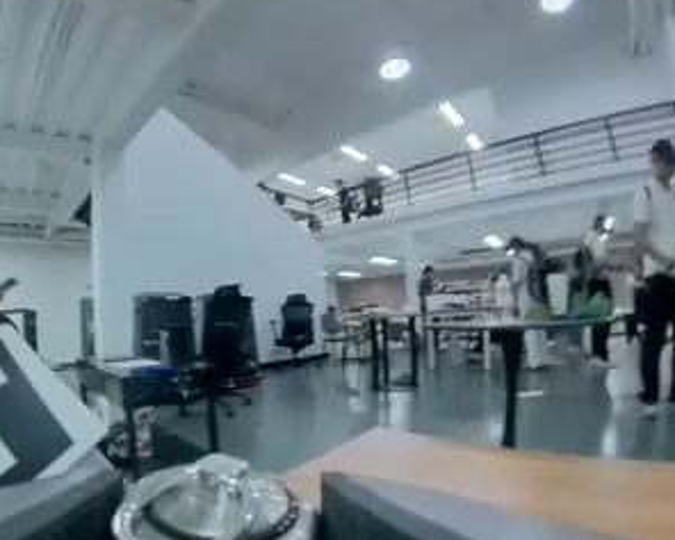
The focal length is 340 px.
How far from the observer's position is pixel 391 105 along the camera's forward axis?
431.0 cm

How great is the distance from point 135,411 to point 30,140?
246.9 cm

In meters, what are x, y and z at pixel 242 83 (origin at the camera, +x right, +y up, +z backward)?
(-0.891, 2.017, -3.378)

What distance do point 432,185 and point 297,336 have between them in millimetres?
3311

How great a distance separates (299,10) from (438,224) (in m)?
3.841

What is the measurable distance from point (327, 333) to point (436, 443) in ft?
13.596

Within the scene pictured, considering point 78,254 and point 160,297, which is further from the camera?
point 78,254

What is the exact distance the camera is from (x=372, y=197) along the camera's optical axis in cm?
583.0

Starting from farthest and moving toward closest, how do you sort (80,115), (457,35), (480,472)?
(457,35), (80,115), (480,472)

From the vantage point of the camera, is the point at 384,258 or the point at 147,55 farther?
the point at 384,258

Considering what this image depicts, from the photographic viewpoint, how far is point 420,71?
148.27 inches

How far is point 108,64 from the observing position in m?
1.712

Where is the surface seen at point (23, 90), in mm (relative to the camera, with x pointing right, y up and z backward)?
(-2006, 1342, -1576)

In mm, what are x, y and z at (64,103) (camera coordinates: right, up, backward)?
(-1868, 1305, -1865)

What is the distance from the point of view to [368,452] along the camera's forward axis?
0.776 metres

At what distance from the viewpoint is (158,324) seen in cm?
241.2

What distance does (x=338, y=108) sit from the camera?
13.647 feet

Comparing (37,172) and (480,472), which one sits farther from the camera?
(37,172)

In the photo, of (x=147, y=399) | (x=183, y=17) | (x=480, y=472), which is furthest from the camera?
(x=183, y=17)

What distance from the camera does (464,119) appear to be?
4.860 metres

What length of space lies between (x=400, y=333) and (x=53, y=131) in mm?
4630

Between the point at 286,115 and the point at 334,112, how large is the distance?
599 millimetres

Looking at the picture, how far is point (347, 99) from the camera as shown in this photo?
4.023 metres
